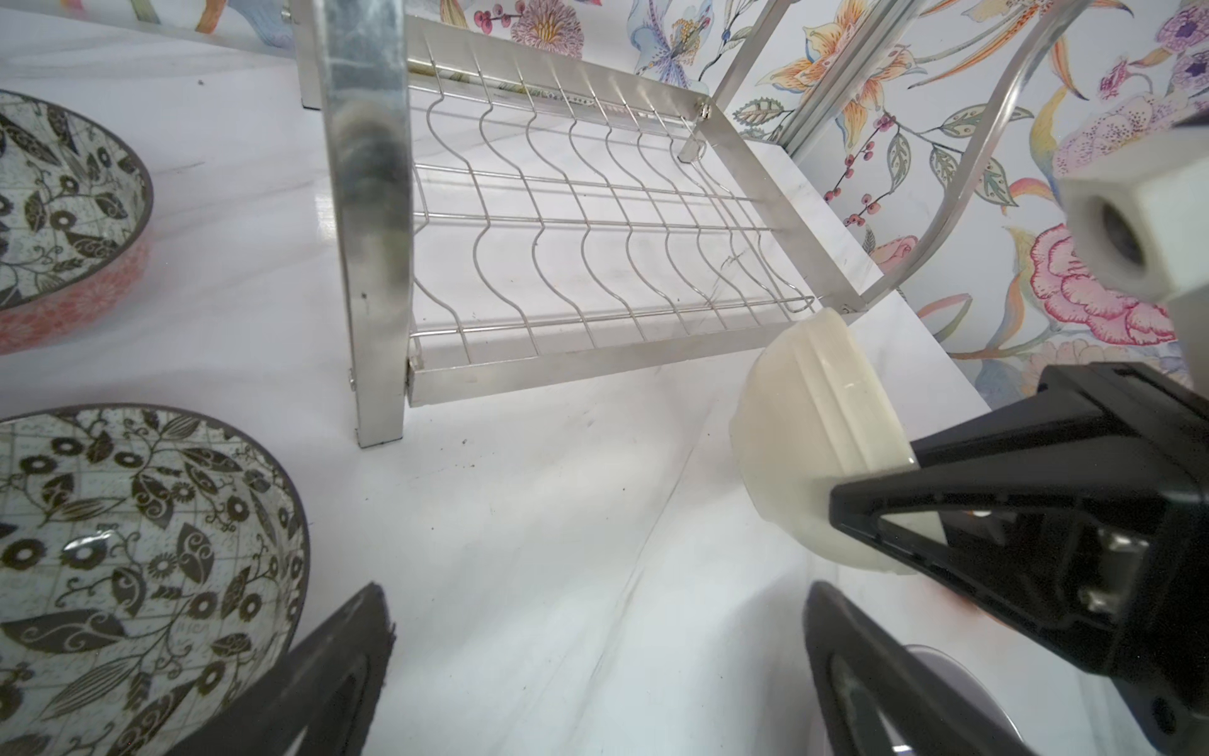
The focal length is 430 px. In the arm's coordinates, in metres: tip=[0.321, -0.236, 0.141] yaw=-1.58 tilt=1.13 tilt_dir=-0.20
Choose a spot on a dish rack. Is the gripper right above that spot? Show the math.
Dish rack: pixel (602, 242)
Spot straight below the gripper: (483, 658)
Gap right in the image ≈ 0.056 m
Gap up in the image ≈ 0.283 m
Image right, in the arm's axes = (cos(yaw), sin(yaw)) = (cos(-1.58), sin(-1.58)) = (-0.009, -1.000)
Image up, in the arm's axes = (-sin(yaw), cos(yaw)) = (1.000, -0.009)
Move = gap right × image right + gap up × image up = 0.056 × (-0.009, -1.000) + 0.283 × (1.000, -0.009) = (0.282, -0.059) m
New position = tip + move = (0.321, -0.236) + (0.282, -0.059) = (0.603, -0.295) m
Distance to move = √(0.282² + (-0.059)²) = 0.288 m
Lined up (within 0.02 m)? 0.288 ≥ 0.02, so no
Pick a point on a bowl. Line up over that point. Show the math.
Bowl: pixel (153, 523)
Spot straight below the gripper: (483, 658)
Gap right in the image ≈ -0.132 m
Gap up in the image ≈ 0.037 m
Image right, in the arm's axes = (cos(yaw), sin(yaw)) = (cos(-1.58), sin(-1.58)) = (-0.009, -1.000)
Image up, in the arm's axes = (-sin(yaw), cos(yaw)) = (1.000, -0.009)
Move = gap right × image right + gap up × image up = -0.132 × (-0.009, -1.000) + 0.037 × (1.000, -0.009) = (0.038, 0.132) m
New position = tip + move = (0.321, -0.236) + (0.038, 0.132) = (0.359, -0.104) m
Distance to move = √(0.038² + 0.132²) = 0.137 m
Lined up already (within 0.02 m)? 0.137 ≥ 0.02, so no
